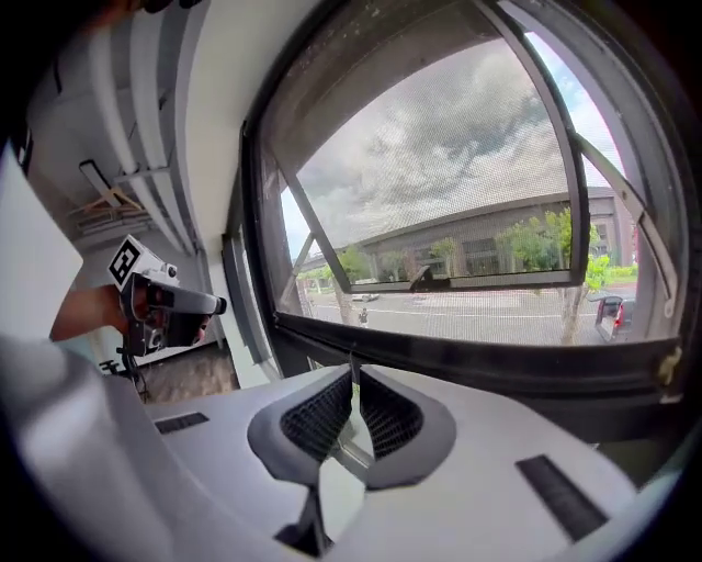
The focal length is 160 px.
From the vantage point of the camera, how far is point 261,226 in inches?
20.17

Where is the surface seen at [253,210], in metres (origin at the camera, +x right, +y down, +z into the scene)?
(-0.347, -0.253, 0.505)

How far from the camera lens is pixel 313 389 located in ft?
0.238

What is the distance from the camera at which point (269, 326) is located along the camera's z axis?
56.1 centimetres

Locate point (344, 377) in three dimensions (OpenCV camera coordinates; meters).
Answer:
(-0.005, 0.058, 0.094)

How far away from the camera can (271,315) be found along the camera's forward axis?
1.825 feet

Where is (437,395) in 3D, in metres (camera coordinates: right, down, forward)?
(0.037, 0.050, 0.060)

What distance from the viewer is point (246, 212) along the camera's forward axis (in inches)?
19.81

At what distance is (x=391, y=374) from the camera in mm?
86

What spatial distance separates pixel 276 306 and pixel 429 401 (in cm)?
58.3

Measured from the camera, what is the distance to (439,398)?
0.057 meters

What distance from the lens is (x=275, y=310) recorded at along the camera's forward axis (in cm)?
55.5

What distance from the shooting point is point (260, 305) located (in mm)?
551
